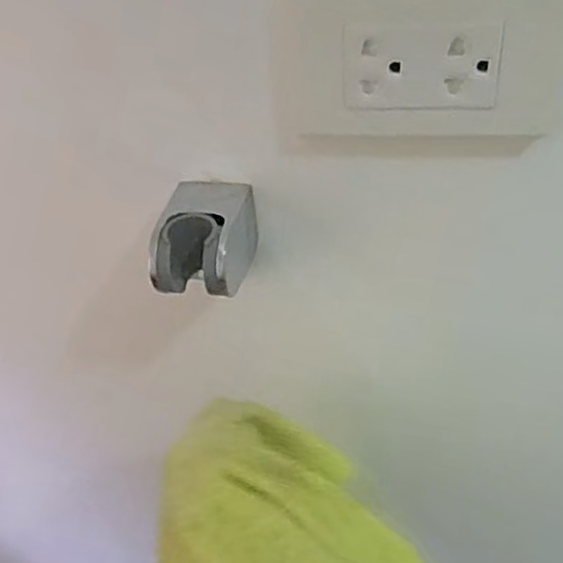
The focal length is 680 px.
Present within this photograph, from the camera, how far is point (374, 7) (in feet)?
0.988

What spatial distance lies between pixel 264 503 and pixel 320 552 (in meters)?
0.037

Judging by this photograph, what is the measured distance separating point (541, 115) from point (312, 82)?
4.24 inches

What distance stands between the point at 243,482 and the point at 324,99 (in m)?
0.183

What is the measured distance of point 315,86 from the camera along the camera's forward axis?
32.8cm

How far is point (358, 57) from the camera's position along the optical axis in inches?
12.41

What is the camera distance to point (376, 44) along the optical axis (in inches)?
12.25

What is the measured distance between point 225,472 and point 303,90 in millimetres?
181

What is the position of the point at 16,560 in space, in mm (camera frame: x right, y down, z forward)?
(-283, 298, 709)

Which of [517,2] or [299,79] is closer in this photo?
[517,2]

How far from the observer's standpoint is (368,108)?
1.083 ft

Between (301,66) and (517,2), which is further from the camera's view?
(301,66)

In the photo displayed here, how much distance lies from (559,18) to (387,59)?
0.074 metres

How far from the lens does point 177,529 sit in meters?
0.295

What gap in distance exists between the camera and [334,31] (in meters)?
0.310

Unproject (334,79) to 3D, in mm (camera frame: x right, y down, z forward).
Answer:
(25, -93, 324)

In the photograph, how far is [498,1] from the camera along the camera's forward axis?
292mm

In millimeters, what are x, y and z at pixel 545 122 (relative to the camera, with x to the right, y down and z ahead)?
(124, -74, 320)

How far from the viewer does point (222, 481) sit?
289mm

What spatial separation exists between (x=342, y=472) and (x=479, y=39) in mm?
251
